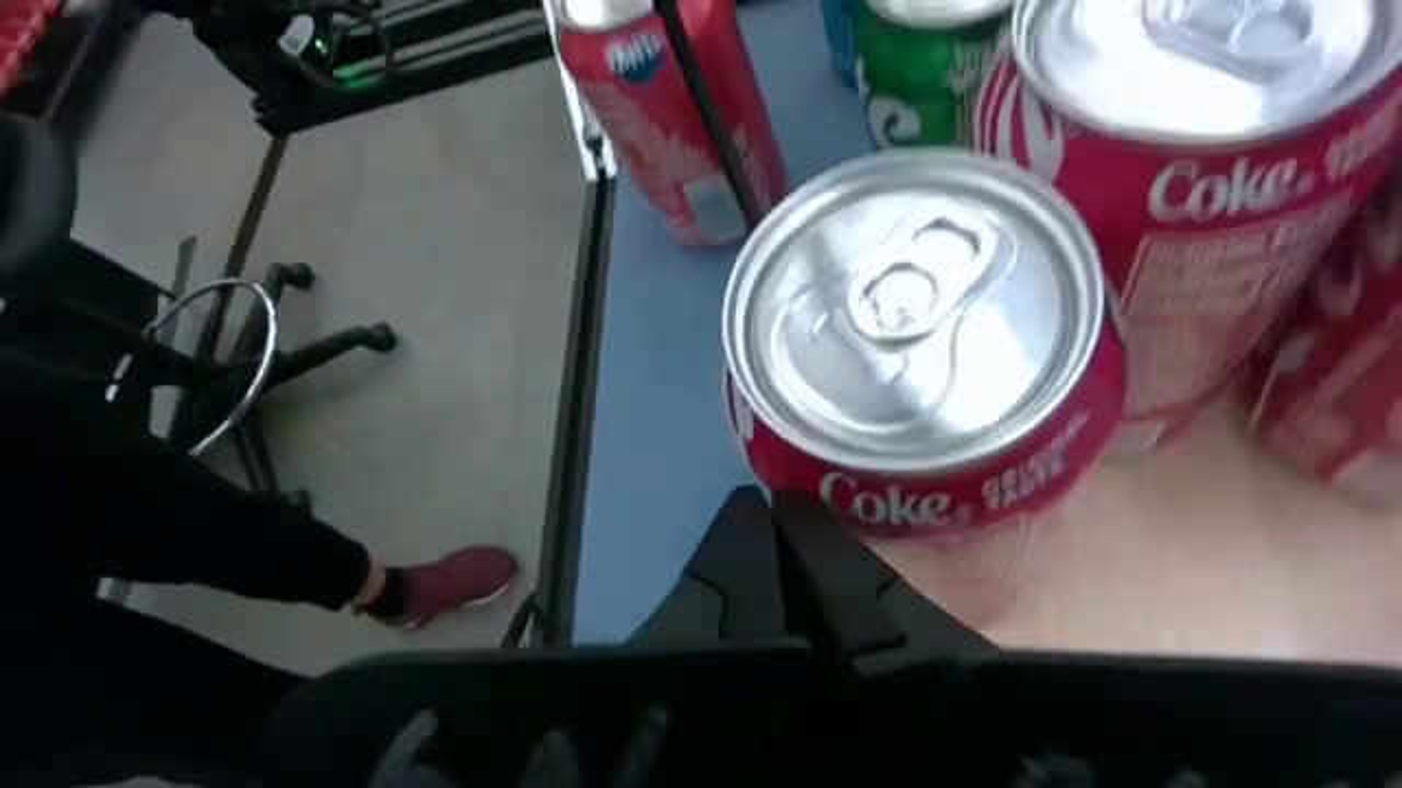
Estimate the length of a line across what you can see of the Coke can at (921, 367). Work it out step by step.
Physical size ≈ 6.0 cm
Opposite edges: (866, 155), (964, 530)
Size in the image = √((964 - 866)² + (530 - 155)²) = 388 px
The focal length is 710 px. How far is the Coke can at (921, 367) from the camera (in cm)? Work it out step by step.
Depth = focal length · physical size / size in the image = 710 · 6.0 / 388 = 11.0 cm
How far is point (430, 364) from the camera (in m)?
1.443
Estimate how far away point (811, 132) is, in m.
0.341
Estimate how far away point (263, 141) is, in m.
2.027
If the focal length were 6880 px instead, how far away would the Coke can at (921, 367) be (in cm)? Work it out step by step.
Depth = focal length · physical size / size in the image = 6880 · 6.0 / 388 = 106.4 cm
